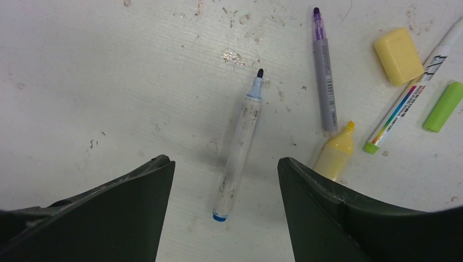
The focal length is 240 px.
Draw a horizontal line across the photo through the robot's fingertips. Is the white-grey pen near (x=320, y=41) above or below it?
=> Above.
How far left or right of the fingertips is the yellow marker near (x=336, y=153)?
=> Right by 9.3 cm.
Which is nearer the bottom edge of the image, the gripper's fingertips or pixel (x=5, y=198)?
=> Pixel (x=5, y=198).
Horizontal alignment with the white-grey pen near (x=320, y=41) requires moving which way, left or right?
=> Right.
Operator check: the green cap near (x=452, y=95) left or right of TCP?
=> Right.
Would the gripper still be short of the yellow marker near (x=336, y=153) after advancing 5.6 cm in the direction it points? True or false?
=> False.
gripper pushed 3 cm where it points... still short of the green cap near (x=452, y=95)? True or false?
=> True.
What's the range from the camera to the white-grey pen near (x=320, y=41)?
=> Roughly 18.7 cm.
